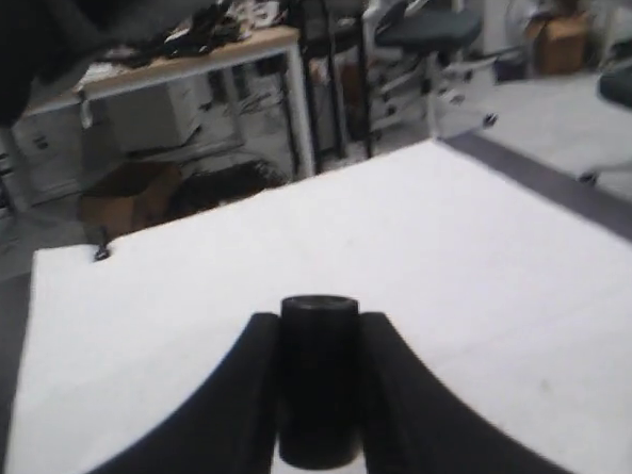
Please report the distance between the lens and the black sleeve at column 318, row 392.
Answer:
0.107m
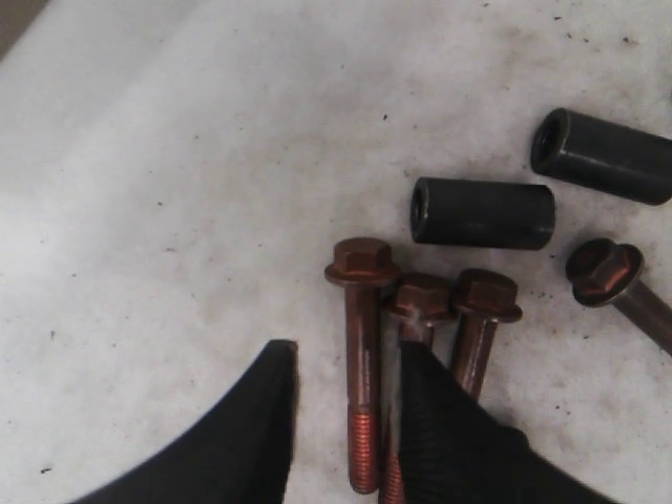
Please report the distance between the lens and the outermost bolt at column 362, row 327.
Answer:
0.137m
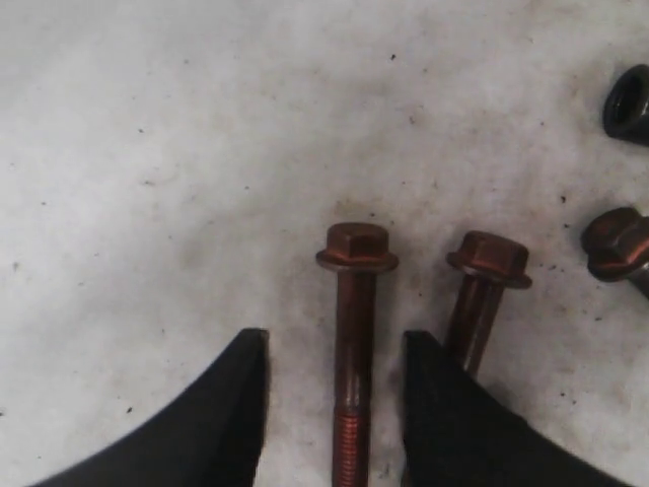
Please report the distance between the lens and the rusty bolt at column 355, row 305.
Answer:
0.122m
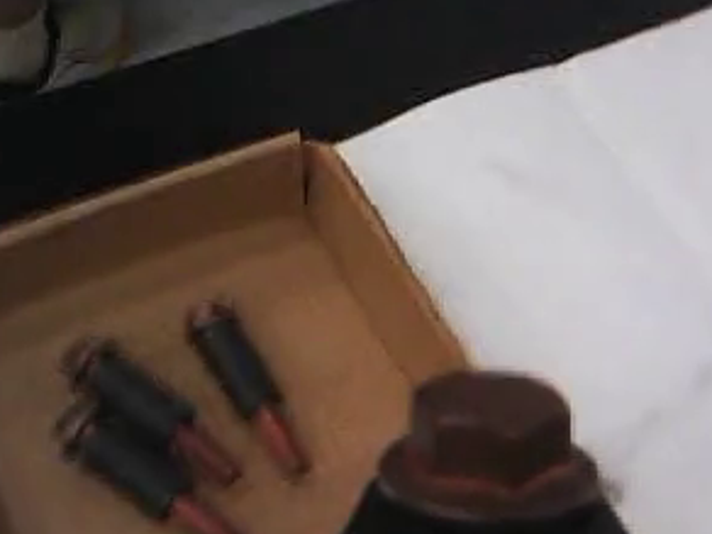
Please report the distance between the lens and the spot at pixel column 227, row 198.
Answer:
0.432m
